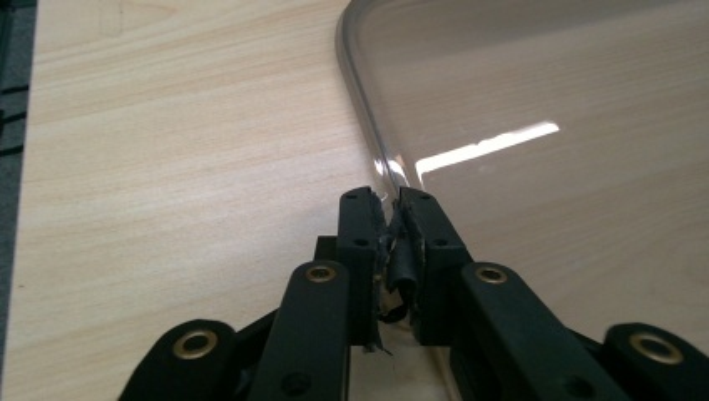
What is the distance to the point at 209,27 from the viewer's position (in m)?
0.156

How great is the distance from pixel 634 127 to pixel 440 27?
0.287 feet

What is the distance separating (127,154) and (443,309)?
0.122 meters

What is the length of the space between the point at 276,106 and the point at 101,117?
6.7 centimetres

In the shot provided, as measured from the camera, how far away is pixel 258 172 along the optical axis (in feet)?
0.424

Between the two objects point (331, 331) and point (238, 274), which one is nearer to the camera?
point (331, 331)

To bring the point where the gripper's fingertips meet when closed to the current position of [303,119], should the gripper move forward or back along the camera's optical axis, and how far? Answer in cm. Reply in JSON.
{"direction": "forward", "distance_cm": 2.5}

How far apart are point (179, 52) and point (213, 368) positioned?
14.1 centimetres

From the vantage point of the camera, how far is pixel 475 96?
0.145 m

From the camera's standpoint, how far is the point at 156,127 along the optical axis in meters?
0.136

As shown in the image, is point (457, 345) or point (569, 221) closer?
point (457, 345)

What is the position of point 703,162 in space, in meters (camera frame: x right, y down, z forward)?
(0.130, -0.014, 0.134)

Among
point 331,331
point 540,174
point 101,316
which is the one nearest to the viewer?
point 331,331

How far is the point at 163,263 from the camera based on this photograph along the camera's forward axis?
117mm

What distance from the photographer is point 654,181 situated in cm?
13.1

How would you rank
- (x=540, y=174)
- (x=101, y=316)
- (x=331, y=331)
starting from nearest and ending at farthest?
(x=331, y=331)
(x=101, y=316)
(x=540, y=174)

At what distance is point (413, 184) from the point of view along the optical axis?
0.422ft

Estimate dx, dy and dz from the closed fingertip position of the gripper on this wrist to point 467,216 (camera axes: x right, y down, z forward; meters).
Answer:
(0.029, -0.002, 0.009)

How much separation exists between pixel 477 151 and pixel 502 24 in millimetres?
68

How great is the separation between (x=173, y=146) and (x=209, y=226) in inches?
1.41

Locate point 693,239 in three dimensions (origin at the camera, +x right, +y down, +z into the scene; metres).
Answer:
(0.114, 0.013, 0.121)

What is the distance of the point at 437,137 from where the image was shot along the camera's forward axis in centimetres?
13.7

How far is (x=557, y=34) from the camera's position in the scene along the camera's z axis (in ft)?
0.518

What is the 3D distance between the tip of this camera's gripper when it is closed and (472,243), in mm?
32

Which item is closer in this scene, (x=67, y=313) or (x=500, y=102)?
(x=67, y=313)

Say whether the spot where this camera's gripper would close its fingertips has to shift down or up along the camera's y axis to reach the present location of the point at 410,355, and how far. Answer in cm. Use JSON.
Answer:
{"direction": "down", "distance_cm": 3.4}

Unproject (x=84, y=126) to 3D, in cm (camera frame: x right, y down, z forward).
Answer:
(-10.2, -2.8, 13.6)
